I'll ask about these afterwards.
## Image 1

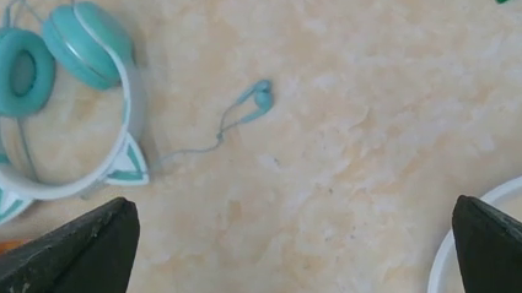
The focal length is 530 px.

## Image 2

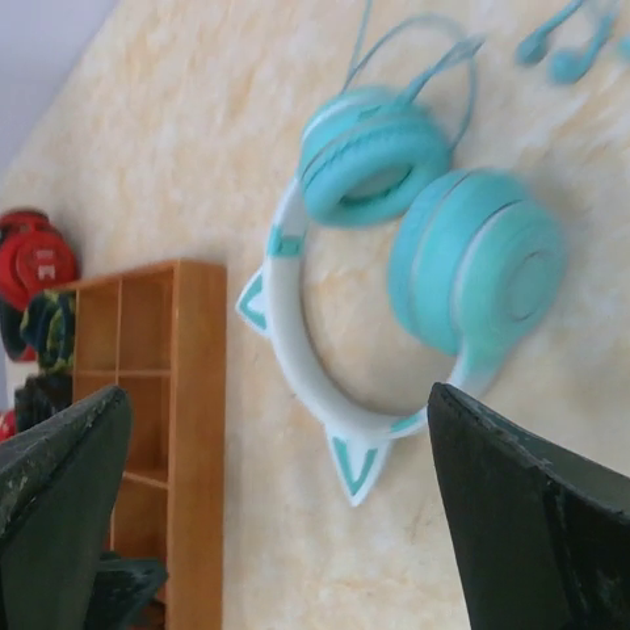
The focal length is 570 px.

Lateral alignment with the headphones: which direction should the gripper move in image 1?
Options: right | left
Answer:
left
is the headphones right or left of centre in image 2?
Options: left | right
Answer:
right
